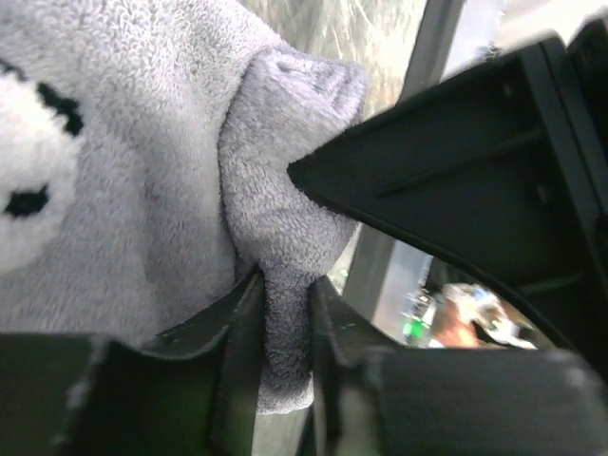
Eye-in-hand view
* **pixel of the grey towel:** (114, 218)
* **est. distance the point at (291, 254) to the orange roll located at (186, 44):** no orange roll visible
